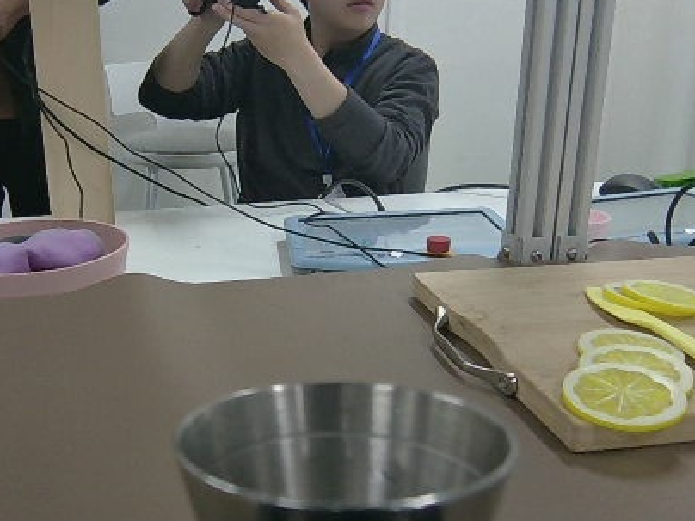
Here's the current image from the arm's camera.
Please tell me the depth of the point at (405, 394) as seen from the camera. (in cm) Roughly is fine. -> Around 14 cm.
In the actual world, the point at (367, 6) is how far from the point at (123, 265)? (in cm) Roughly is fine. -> Looks like 91 cm.
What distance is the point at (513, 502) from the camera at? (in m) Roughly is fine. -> Somewhere near 0.36 m.
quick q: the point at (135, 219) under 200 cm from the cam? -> Yes
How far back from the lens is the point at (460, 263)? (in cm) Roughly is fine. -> Roughly 67 cm.
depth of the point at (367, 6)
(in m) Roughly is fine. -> It's roughly 1.50 m from the lens.
